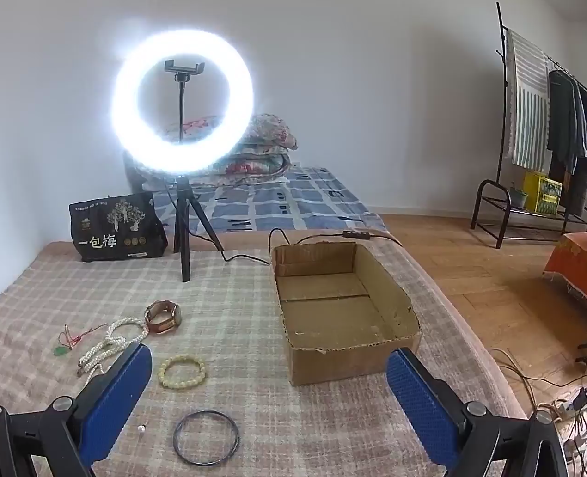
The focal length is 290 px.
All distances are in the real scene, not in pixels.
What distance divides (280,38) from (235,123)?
1394 mm

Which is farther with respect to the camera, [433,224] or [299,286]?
[433,224]

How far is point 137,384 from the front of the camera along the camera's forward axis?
81mm

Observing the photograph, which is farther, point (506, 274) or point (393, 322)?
point (506, 274)

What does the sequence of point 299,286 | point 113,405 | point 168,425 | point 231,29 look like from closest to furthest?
1. point 113,405
2. point 168,425
3. point 299,286
4. point 231,29

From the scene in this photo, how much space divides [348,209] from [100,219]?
2.517ft

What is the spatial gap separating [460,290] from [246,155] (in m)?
1.113

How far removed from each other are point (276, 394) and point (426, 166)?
1917 millimetres

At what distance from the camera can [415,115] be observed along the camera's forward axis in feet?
5.431

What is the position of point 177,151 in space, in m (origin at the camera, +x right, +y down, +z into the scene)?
(-0.209, -0.163, 0.474)

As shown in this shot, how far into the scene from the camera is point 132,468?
17.7 cm

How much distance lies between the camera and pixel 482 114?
164.9 cm

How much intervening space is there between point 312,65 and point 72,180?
143.2 centimetres

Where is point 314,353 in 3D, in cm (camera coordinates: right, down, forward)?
(2.3, 11.9, 27.7)

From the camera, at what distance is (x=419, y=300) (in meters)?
0.451

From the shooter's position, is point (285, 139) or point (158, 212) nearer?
point (158, 212)

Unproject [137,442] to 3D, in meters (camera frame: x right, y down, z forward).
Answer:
(-0.160, 0.213, 0.207)

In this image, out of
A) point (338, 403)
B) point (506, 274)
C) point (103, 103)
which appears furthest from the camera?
point (506, 274)

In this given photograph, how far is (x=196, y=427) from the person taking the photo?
24.1 cm

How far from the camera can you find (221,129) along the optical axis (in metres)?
0.463

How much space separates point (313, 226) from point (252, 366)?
1.721 feet

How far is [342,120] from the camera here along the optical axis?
5.437 ft

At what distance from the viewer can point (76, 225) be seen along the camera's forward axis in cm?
53.4
